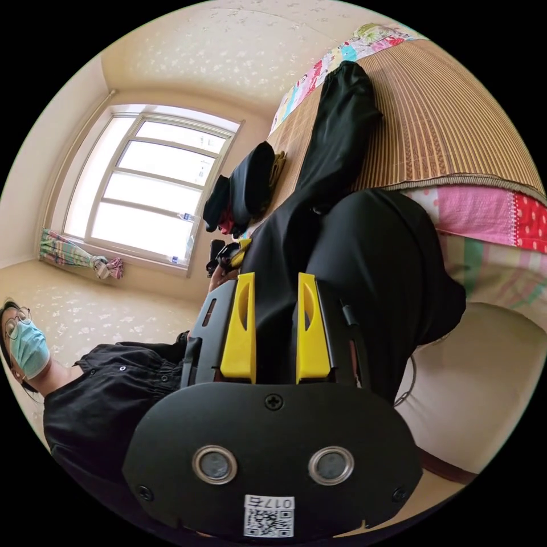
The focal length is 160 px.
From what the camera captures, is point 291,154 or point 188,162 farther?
point 188,162

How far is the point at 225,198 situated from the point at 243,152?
111.8 centimetres

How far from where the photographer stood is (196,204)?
57.96 inches

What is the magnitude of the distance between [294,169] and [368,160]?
0.32m

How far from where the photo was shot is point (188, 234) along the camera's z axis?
1494 mm

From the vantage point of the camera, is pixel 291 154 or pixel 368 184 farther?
pixel 291 154

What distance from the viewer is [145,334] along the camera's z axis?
75.9 cm

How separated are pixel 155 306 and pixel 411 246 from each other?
5.035 ft

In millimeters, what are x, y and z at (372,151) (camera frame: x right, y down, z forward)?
(171, -224, 191)

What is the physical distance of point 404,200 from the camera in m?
0.12

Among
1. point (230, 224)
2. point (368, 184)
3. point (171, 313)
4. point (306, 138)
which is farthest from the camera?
point (171, 313)

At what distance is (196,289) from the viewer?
1.53m

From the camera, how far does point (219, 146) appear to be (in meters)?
1.44

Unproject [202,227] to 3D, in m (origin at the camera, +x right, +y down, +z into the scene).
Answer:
(-0.711, -0.521, 1.434)

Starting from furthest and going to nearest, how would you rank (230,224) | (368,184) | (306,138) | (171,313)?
(171,313), (230,224), (306,138), (368,184)

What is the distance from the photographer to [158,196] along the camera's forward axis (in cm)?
129.7

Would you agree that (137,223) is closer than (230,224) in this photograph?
No

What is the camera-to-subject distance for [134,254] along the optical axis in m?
1.25

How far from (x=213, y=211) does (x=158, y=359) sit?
69.2 cm

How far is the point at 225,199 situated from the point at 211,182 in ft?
3.30

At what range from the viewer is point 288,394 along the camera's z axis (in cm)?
4.8

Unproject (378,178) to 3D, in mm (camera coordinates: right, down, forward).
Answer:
(158, -154, 183)

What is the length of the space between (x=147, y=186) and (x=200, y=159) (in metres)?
0.67
